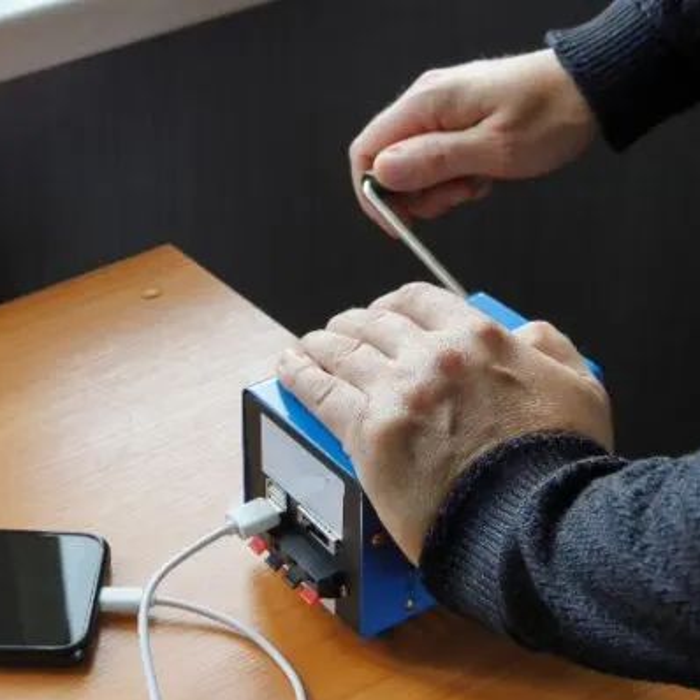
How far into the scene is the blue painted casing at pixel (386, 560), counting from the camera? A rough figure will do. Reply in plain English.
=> By my estimate, the blue painted casing at pixel (386, 560) is 889mm from the camera.
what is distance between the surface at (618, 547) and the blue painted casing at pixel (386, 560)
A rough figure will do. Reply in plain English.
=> The vector from the surface at (618, 547) to the blue painted casing at pixel (386, 560) has a length of 122mm.
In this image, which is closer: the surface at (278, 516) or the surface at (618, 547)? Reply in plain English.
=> In the comparison between the surface at (278, 516) and the surface at (618, 547), the closer to the camera is the surface at (618, 547).
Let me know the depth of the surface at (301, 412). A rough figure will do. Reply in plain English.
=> The surface at (301, 412) appears at a camera distance of 900mm.
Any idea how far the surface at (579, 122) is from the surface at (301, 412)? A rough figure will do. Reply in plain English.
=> A straight line from the surface at (579, 122) to the surface at (301, 412) would be 227mm long.
